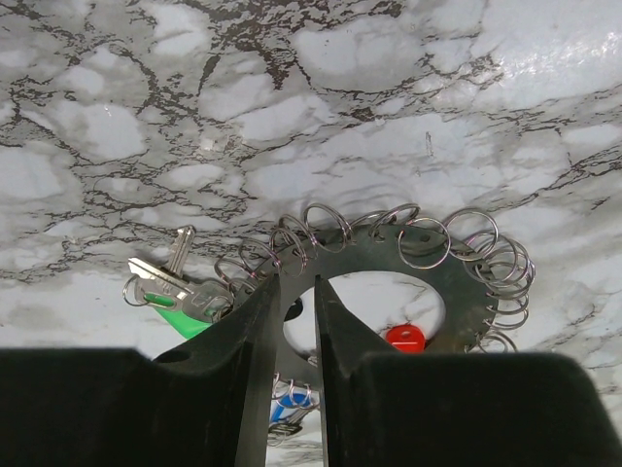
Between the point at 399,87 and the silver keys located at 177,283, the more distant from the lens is the silver keys located at 177,283.
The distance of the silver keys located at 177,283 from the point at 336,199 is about 8.6 cm.
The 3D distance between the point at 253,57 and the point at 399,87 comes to 5.0 cm.
